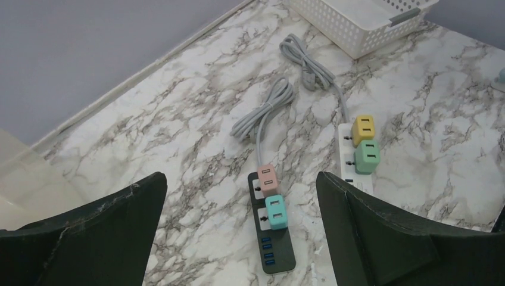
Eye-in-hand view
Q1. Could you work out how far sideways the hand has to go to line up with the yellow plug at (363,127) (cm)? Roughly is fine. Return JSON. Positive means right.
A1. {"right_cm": 18}

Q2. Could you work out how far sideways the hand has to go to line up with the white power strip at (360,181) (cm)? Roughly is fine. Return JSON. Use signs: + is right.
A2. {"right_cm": 18}

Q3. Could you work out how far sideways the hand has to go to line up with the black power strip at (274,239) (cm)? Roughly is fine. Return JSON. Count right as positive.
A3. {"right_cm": 4}

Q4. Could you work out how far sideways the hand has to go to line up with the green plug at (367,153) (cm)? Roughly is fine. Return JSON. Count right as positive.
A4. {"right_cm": 18}

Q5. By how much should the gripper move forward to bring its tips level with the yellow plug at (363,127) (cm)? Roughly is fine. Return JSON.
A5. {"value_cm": 20}

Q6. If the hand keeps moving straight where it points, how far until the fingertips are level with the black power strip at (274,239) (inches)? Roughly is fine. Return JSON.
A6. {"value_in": 2}

